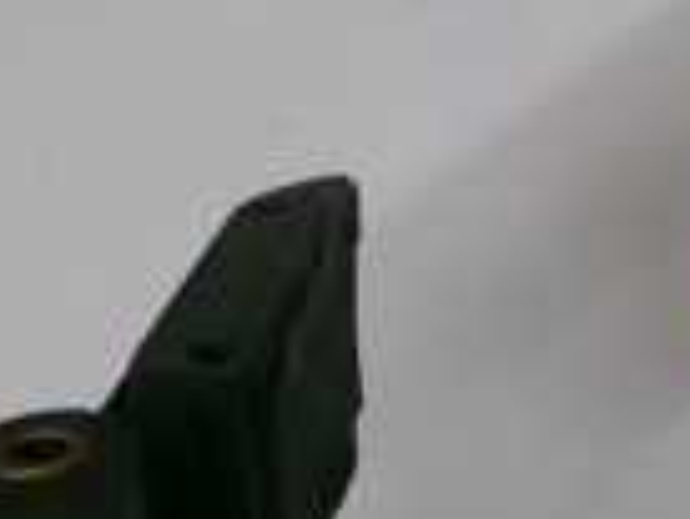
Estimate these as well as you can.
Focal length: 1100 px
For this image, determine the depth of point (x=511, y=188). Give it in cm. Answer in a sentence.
It's about 27.6cm away.

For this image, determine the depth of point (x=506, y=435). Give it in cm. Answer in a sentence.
It's about 24.3cm away.

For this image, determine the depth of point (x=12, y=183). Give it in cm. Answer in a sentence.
It's about 30.8cm away.

